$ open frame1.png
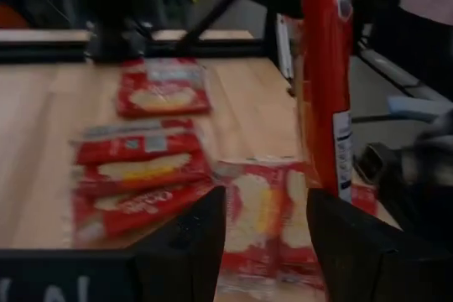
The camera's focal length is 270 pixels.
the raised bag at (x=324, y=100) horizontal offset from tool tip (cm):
right: 1.8
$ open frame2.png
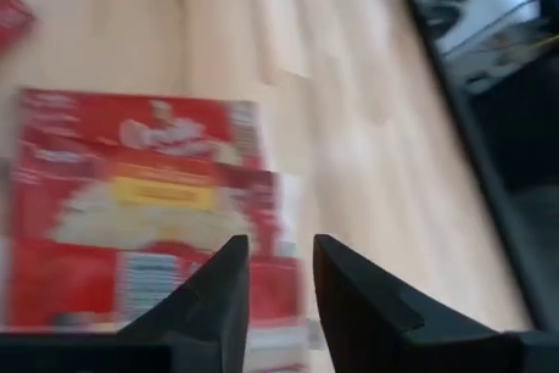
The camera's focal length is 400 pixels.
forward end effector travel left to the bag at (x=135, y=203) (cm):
9.9
